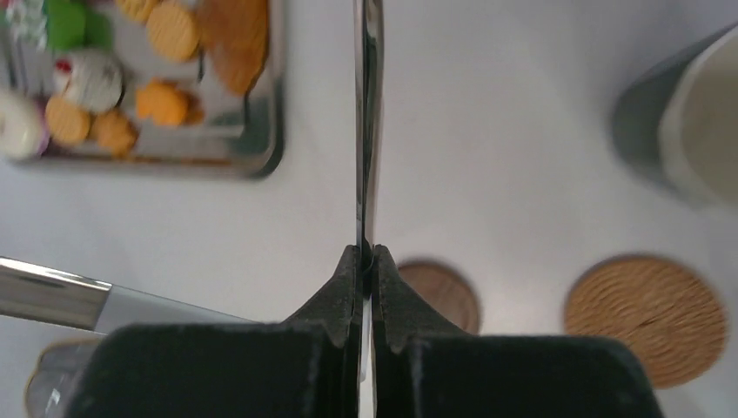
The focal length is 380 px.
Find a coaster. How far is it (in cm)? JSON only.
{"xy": [434, 280], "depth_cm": 29.9}
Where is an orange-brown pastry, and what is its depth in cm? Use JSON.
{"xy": [162, 104], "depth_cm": 32.7}
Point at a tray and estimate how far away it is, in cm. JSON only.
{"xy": [229, 147], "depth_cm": 33.3}
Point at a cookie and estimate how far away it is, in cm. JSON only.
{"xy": [172, 32], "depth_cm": 31.5}
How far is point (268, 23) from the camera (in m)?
0.298
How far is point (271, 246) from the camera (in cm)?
34.1
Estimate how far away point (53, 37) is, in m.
0.330
